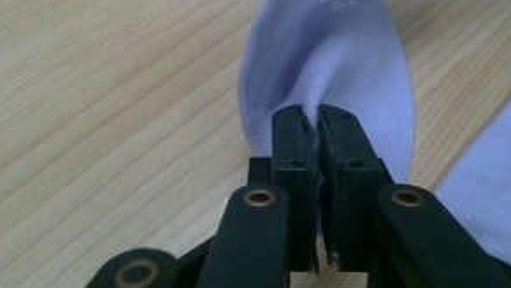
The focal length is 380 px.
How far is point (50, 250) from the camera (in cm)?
11.8
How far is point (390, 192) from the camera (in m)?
0.071
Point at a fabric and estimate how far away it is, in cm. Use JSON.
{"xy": [325, 53], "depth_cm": 11.6}
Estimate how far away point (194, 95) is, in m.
0.142
